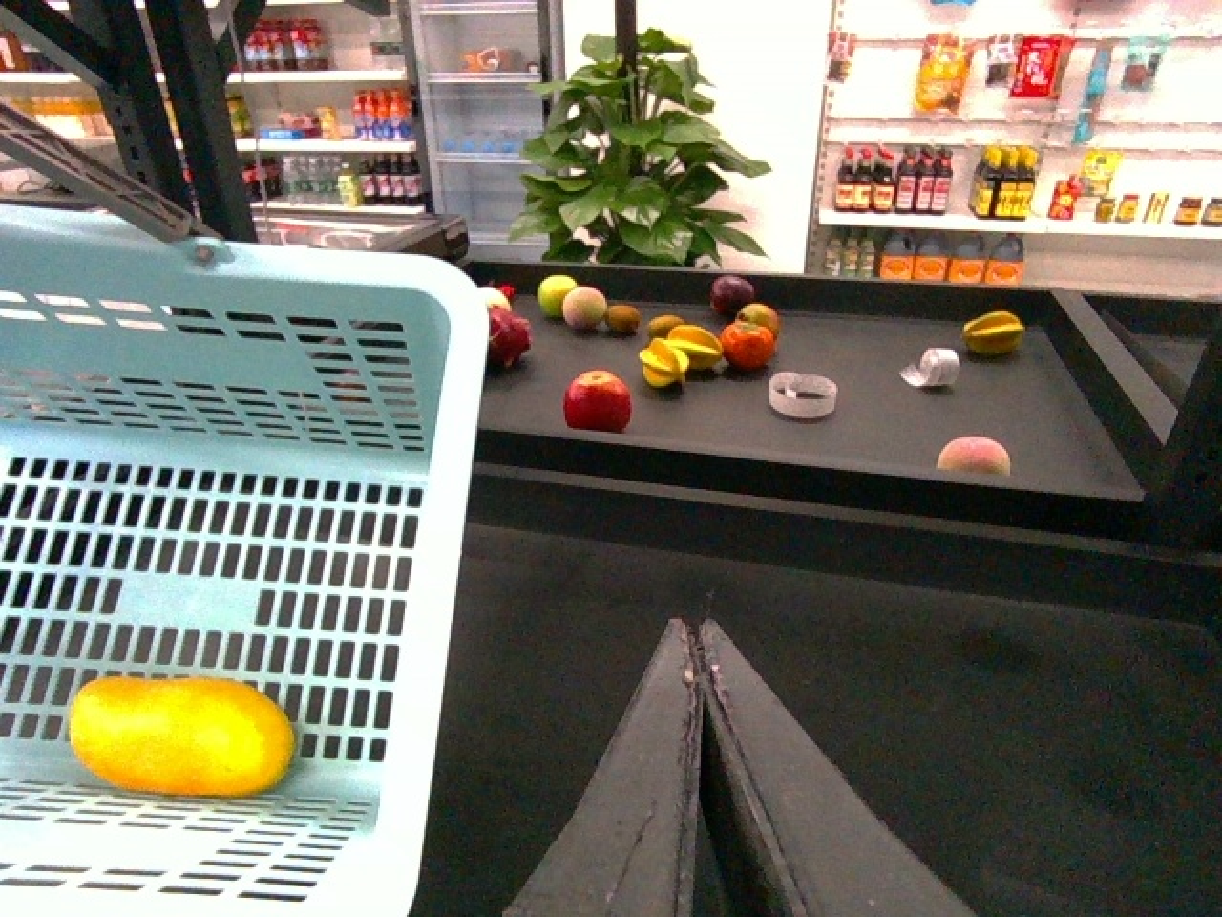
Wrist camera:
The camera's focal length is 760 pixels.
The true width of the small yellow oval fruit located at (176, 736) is 2.4 inches.
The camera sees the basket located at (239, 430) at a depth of 19.3 inches.
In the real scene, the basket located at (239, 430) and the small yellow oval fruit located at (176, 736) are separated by 7.4 inches, point to point.
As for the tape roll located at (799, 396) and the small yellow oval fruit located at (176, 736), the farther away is the tape roll.
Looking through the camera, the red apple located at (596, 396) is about 39.4 inches away.
